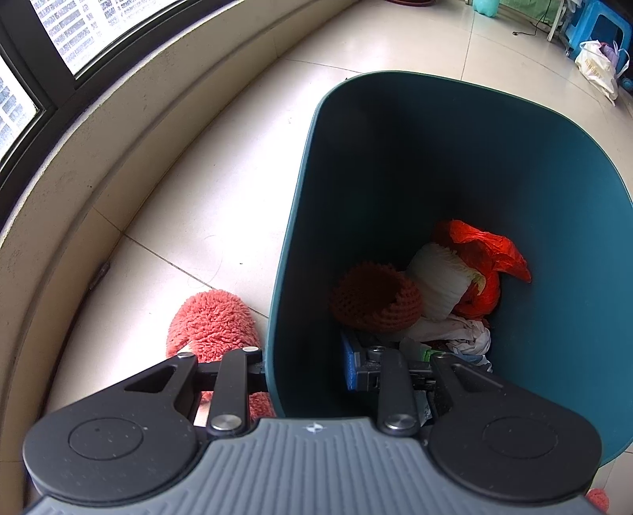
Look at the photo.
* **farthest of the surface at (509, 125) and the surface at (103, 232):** The surface at (103, 232)
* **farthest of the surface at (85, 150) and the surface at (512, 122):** The surface at (85, 150)
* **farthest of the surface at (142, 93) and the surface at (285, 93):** The surface at (285, 93)
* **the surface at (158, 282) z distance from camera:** 410mm
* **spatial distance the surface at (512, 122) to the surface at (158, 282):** 469mm
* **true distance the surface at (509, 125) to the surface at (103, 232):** 550mm
